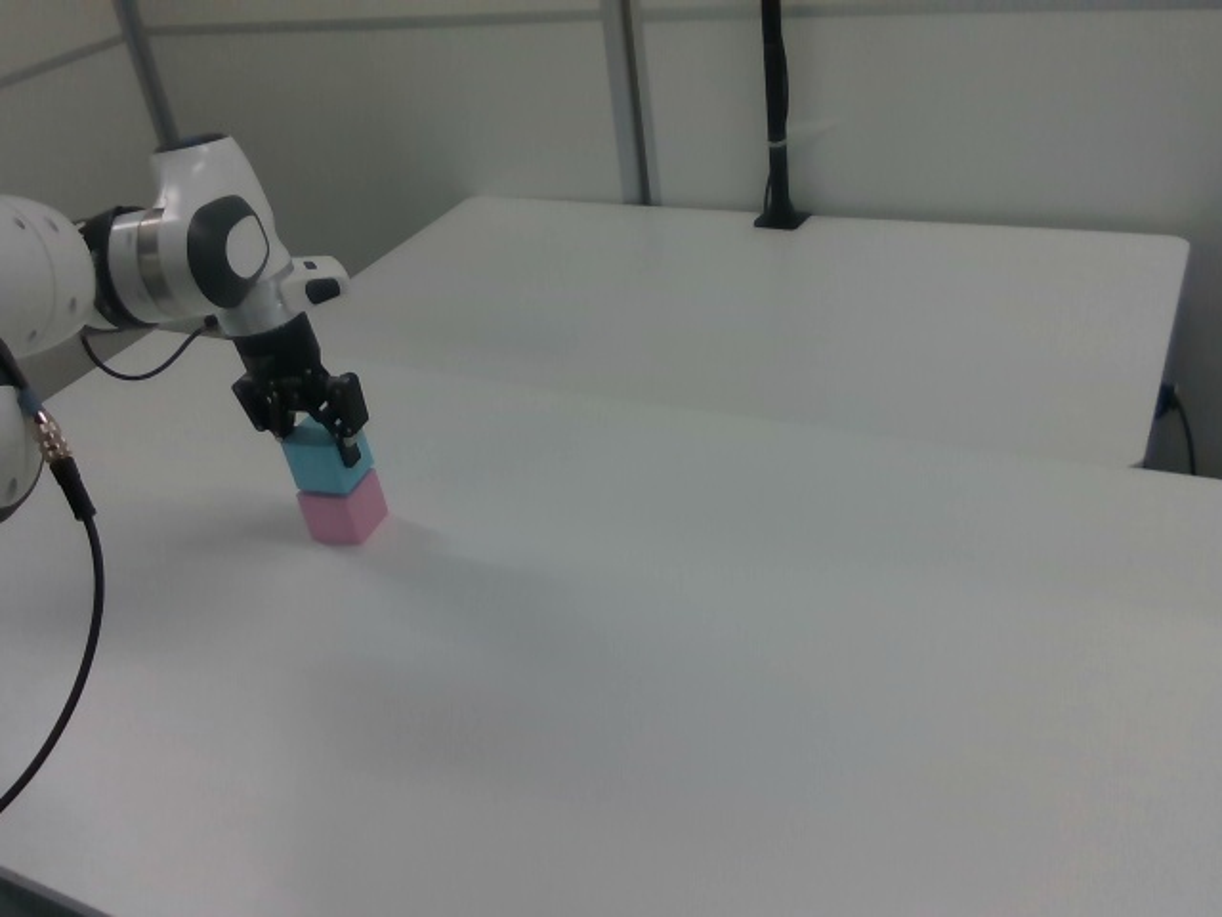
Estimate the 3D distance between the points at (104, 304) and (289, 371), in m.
0.193
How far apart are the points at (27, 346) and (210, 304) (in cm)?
23.9
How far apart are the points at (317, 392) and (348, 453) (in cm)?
7.8
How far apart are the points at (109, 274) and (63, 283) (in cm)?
23.0
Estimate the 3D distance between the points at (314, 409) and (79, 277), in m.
0.406
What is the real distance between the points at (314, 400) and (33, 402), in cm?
50.3
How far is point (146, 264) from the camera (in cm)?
96.7
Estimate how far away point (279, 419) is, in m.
1.196
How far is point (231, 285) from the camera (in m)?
0.990
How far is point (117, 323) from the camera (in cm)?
100.9
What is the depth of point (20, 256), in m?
0.723
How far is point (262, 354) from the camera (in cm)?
112.0
